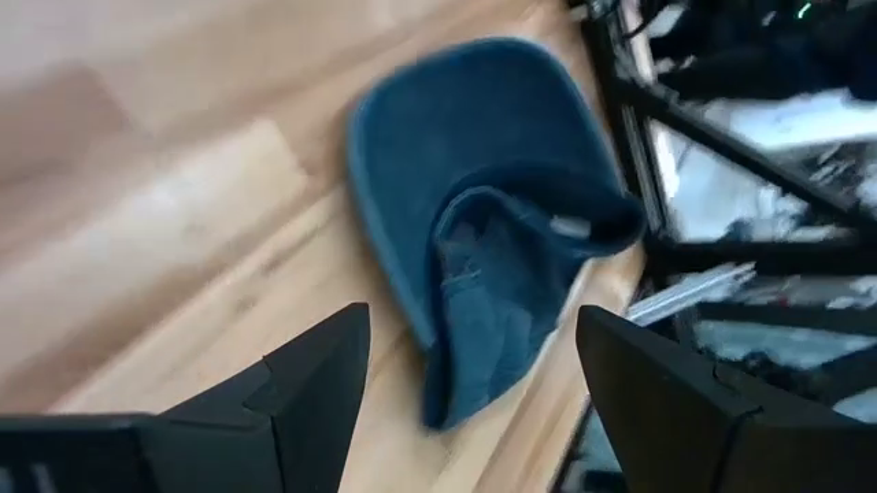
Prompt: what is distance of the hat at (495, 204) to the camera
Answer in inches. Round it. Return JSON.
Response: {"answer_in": 11}

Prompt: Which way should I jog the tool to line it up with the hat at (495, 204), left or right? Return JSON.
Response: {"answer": "right"}

